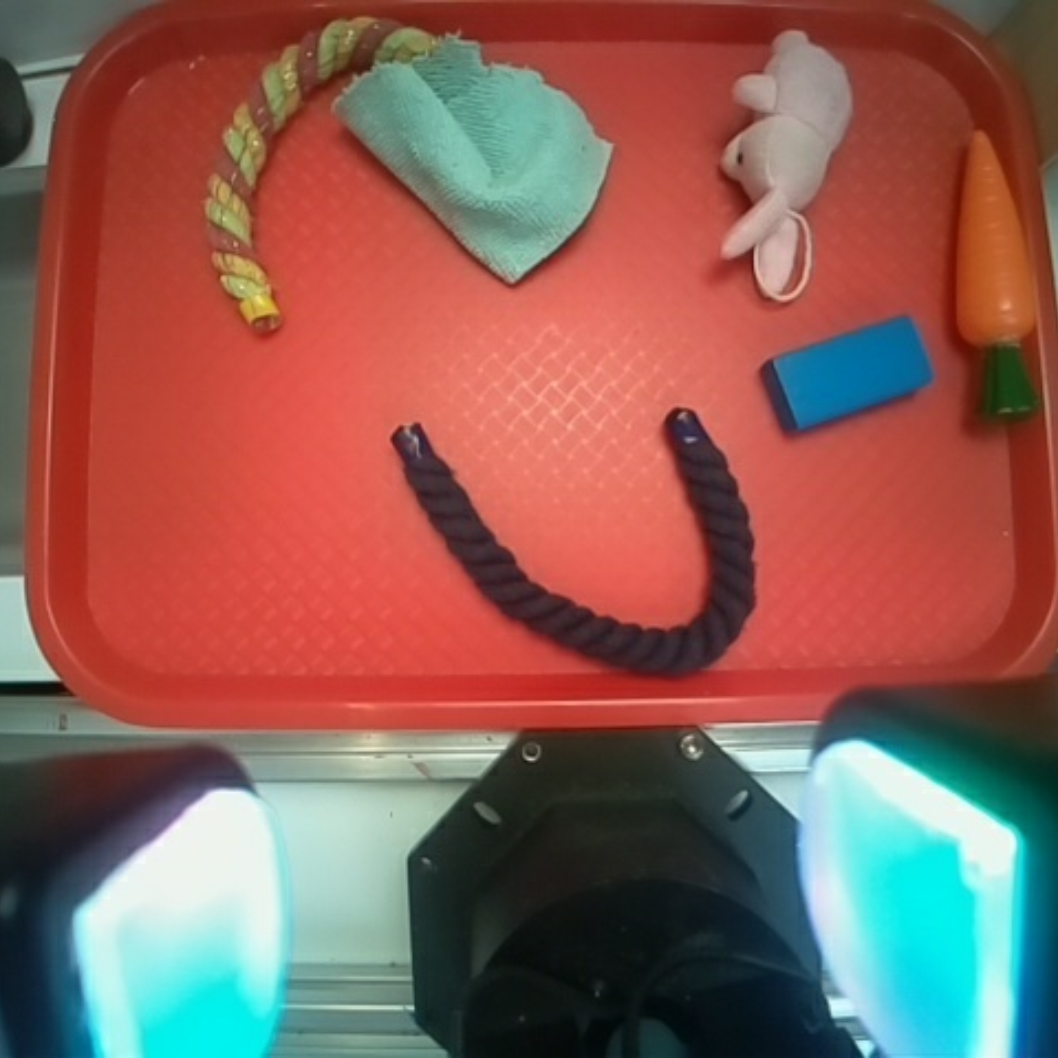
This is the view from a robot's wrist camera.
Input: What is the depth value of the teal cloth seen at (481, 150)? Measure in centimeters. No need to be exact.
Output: 28 centimeters
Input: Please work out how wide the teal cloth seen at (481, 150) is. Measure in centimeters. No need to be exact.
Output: 6 centimeters
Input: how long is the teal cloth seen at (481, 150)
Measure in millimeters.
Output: 93 millimeters
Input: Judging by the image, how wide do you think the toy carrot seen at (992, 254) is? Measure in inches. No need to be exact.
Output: 1 inch
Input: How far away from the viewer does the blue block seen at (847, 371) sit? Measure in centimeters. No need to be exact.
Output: 28 centimeters
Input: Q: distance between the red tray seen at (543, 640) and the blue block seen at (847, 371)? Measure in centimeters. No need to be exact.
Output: 16 centimeters
